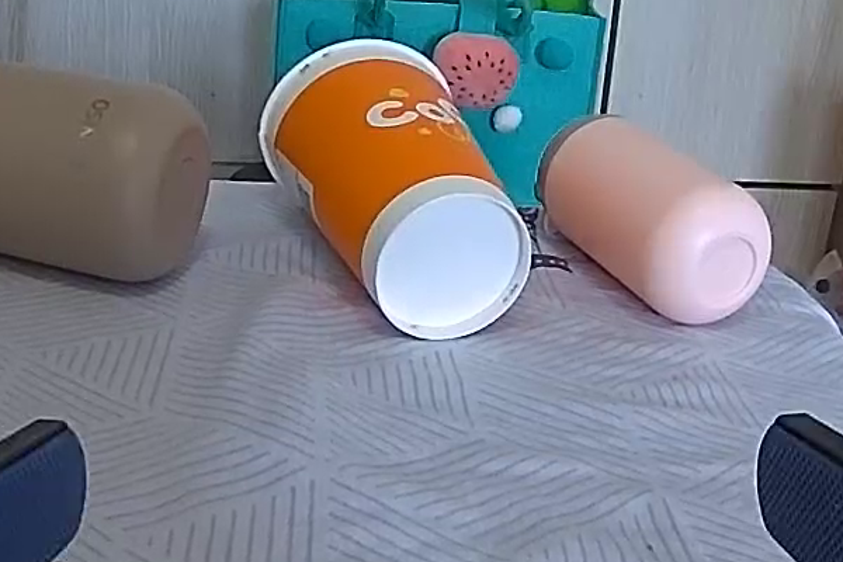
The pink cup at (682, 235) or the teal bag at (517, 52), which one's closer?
the pink cup

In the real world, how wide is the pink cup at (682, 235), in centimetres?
5.6 centimetres

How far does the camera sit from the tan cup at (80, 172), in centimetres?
35.0 centimetres

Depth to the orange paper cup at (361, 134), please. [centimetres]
39.6 centimetres

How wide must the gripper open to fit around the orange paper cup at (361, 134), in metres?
0.066 metres

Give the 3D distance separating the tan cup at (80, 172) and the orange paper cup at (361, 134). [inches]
4.2 inches

